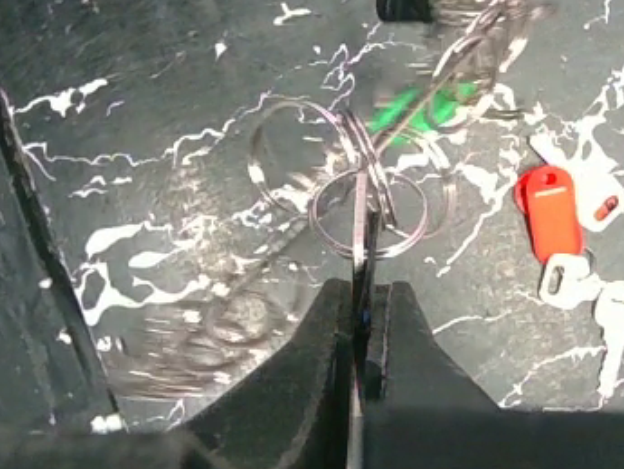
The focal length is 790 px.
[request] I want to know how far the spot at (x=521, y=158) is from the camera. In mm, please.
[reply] ~348 millimeters.
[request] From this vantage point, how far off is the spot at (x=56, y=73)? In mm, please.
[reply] ~359 millimeters.
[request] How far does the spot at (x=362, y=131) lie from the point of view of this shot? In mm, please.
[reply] ~351 millimeters.
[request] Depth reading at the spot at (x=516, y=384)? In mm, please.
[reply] ~358 millimeters.
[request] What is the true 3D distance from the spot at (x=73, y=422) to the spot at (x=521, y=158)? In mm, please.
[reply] ~236 millimeters.
